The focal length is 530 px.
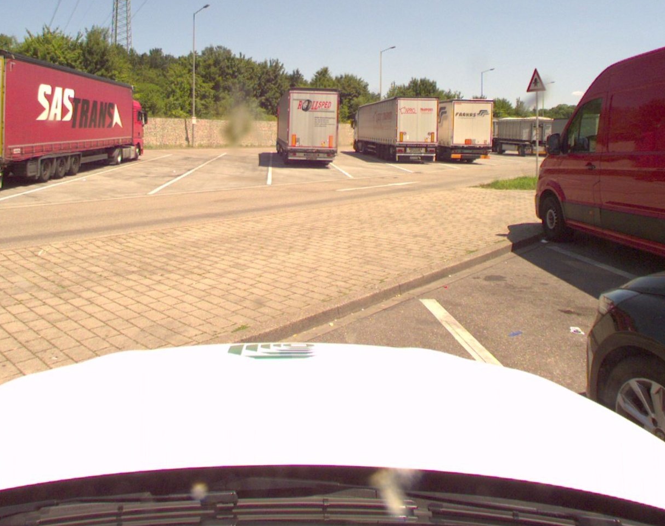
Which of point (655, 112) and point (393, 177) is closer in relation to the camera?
point (655, 112)

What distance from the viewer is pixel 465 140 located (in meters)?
33.2

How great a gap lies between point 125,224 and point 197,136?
4012cm

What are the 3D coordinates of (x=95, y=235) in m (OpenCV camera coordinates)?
(-3.77, -0.39, 8.13)

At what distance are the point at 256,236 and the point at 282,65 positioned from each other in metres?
56.5

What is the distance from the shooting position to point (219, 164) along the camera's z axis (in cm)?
2728

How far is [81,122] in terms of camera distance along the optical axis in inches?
752

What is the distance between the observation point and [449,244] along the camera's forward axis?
7.70m

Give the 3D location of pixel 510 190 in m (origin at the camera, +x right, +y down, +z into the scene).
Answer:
(4.67, -1.98, 14.92)

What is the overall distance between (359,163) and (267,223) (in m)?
23.8

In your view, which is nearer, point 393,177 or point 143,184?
point 143,184

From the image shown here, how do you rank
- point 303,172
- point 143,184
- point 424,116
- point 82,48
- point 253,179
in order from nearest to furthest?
1. point 143,184
2. point 253,179
3. point 303,172
4. point 424,116
5. point 82,48

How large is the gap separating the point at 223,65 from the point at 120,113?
104ft

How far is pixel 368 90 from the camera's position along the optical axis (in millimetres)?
72275

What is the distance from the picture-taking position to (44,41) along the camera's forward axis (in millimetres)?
38377

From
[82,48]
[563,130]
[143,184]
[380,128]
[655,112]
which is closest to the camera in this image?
[655,112]

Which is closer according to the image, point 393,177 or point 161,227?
point 161,227

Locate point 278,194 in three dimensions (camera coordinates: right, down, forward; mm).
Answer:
(-1600, -1922, 15162)

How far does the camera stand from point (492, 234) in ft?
28.1

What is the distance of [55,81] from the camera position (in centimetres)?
1652

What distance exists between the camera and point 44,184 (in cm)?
1624

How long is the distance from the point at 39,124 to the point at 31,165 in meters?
1.35

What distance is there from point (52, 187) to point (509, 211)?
42.8ft
